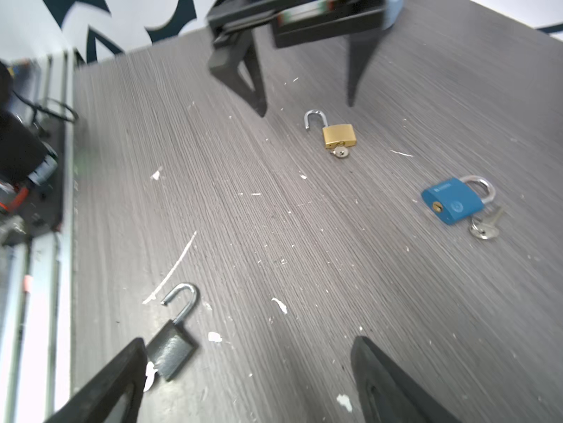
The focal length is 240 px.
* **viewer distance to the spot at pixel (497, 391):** 18.5 centimetres.
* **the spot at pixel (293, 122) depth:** 32.2 centimetres.
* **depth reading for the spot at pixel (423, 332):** 20.1 centimetres.
